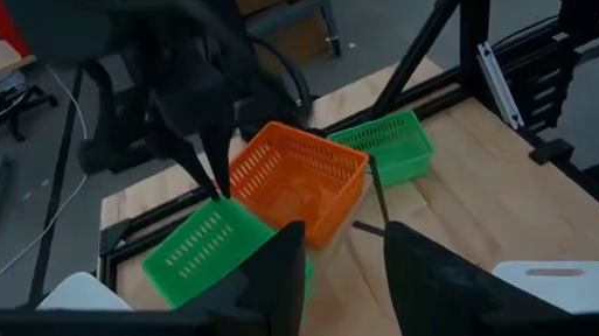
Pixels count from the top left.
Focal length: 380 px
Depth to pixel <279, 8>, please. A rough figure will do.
89 in

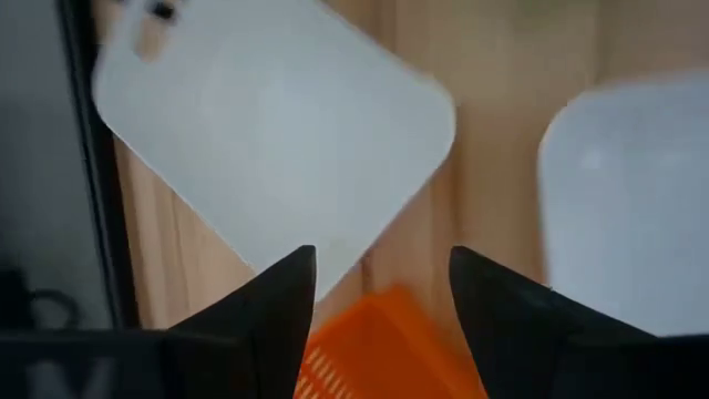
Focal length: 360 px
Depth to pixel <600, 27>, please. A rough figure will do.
7 in

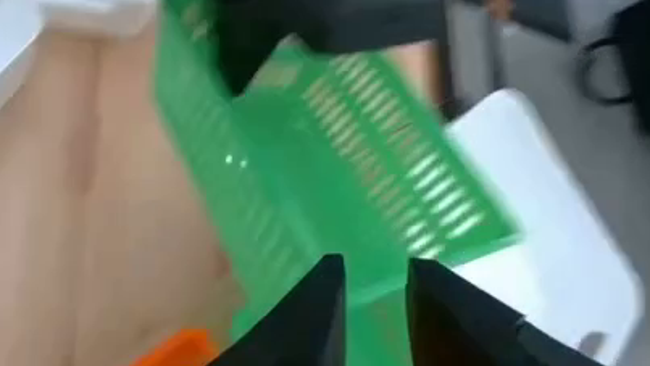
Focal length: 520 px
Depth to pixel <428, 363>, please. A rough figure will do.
4 in

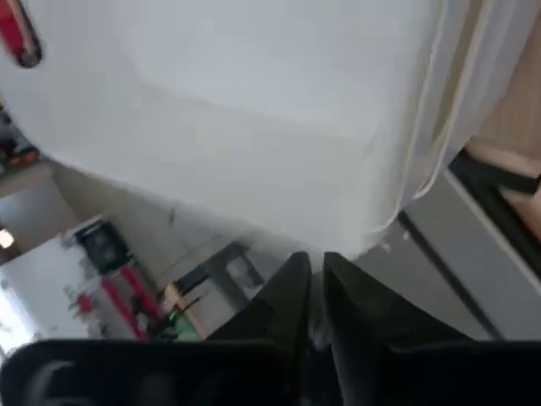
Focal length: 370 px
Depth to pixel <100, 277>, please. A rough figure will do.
151 in

